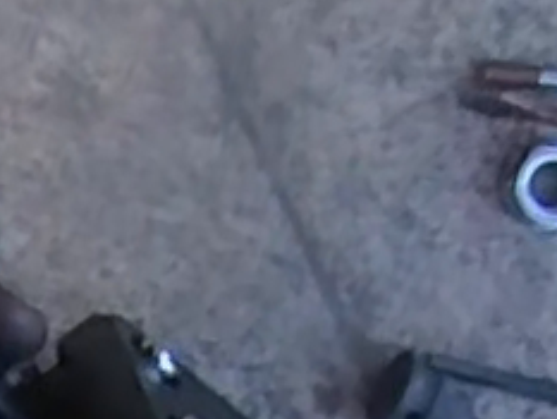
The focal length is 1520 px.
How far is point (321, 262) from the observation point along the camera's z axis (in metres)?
0.459

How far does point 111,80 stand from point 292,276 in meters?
0.079

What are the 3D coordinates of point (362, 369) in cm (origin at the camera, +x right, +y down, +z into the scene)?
(2.5, 4.9, 46.1)

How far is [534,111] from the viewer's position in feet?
1.486

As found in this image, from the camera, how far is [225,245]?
0.457 m

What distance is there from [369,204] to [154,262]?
0.218 ft

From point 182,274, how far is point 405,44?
0.095 metres

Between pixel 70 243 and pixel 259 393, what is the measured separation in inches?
2.82

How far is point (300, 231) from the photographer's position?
458mm

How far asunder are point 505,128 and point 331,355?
0.087 metres

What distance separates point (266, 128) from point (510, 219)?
78 mm

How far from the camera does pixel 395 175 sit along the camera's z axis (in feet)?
1.500

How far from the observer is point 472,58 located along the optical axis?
455 millimetres

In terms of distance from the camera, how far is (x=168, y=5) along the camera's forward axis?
0.453 meters

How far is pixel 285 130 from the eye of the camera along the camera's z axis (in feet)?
1.498

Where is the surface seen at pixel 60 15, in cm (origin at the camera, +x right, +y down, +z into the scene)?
(-6.3, -5.6, 45.3)

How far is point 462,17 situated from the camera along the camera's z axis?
455 mm

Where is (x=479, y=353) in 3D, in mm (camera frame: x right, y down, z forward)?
(61, 44, 460)
